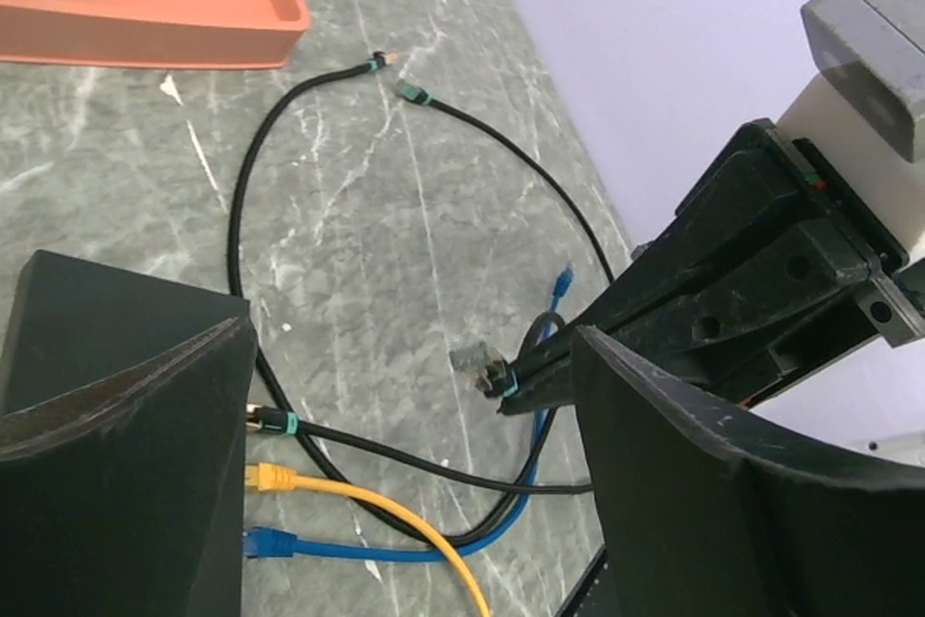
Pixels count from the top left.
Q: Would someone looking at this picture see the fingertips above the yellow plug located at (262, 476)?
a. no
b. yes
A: b.
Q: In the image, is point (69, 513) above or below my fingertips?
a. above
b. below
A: b.
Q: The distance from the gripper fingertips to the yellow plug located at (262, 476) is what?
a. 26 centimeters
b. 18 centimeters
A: b.
